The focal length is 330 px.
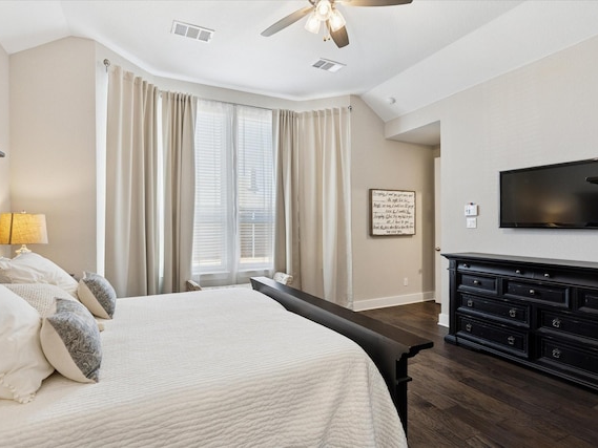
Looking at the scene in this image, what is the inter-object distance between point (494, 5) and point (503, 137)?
4.01 ft

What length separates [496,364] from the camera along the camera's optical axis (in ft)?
9.44

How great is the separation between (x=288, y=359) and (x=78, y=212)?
2.77 meters

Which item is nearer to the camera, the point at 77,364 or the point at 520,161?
the point at 77,364

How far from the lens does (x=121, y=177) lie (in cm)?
333

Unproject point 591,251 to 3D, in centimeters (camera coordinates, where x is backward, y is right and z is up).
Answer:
(-277, 239, -22)

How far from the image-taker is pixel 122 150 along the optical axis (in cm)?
335

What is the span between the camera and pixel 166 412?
3.27 ft

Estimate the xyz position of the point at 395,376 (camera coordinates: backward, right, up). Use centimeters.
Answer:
(-139, 40, -64)

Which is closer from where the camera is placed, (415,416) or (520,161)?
(415,416)

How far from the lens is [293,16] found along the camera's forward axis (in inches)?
93.0

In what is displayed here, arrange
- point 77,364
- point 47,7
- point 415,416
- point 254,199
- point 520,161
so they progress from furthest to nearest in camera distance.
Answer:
1. point 254,199
2. point 520,161
3. point 47,7
4. point 415,416
5. point 77,364

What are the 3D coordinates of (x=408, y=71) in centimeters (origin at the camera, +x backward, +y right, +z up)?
(-393, 129, 181)

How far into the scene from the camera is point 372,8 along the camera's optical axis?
2.76 metres

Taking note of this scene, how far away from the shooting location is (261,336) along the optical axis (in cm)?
153

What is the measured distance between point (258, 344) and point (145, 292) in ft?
8.27

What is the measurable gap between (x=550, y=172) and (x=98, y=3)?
4.06m

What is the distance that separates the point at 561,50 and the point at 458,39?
856mm

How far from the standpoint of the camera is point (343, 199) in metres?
4.60

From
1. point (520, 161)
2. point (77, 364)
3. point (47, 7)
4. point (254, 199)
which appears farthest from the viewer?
point (254, 199)

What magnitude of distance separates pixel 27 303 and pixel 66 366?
0.38 meters

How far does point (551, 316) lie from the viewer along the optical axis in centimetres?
267

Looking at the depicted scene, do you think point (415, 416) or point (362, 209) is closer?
point (415, 416)
